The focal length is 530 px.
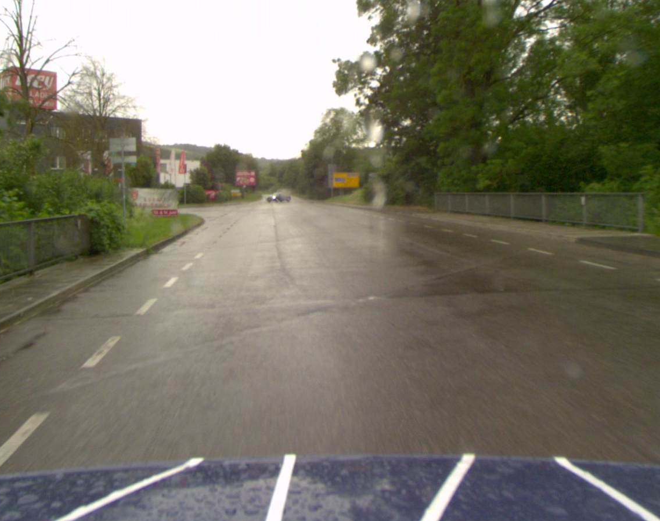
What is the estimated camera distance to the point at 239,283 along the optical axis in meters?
9.30

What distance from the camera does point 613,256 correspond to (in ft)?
37.9

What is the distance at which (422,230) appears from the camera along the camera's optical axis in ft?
60.7

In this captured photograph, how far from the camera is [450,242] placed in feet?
48.3

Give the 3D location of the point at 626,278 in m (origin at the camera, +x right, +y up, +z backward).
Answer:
(4.88, -0.25, -9.30)

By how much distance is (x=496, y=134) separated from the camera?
25626mm

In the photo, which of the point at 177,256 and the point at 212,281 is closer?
the point at 212,281

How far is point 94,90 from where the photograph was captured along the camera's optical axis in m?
31.3

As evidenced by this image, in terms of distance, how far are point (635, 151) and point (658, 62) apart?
3370mm

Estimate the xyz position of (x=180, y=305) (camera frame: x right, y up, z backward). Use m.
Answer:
(-2.24, -0.65, -7.85)

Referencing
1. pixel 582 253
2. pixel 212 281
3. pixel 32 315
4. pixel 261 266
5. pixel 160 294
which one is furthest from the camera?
pixel 582 253

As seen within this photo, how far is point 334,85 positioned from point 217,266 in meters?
22.4

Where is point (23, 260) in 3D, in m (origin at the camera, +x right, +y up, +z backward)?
(-5.19, -0.01, -8.61)

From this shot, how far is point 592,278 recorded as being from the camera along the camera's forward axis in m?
9.26

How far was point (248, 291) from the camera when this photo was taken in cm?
863

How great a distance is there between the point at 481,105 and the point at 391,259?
1791cm

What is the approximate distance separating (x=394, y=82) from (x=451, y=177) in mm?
8401

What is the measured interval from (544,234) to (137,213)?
19.8 metres

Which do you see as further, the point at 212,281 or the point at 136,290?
the point at 212,281

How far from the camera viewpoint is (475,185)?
88.6ft

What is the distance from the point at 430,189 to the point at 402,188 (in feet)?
14.0

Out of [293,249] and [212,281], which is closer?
[212,281]

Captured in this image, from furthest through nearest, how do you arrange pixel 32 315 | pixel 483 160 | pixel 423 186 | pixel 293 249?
pixel 423 186 > pixel 483 160 > pixel 293 249 > pixel 32 315
